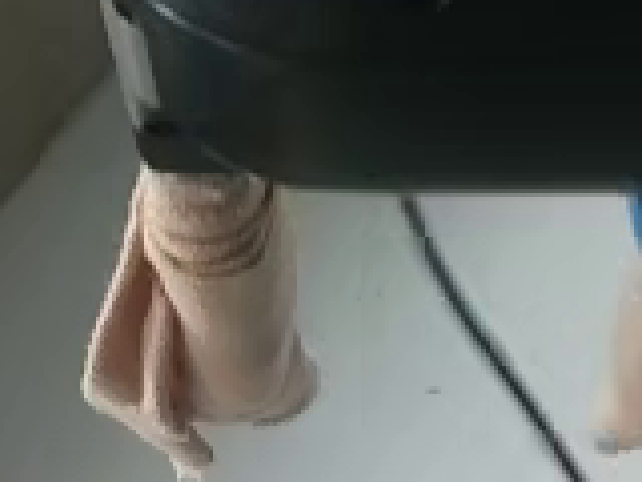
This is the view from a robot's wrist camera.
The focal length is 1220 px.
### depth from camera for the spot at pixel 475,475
about 133.2 cm

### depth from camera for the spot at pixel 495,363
about 141.2 cm

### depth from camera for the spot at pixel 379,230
about 171.7 cm

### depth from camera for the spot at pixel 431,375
about 147.0 cm

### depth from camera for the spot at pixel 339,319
about 163.2 cm

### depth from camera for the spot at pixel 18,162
about 235.8 cm

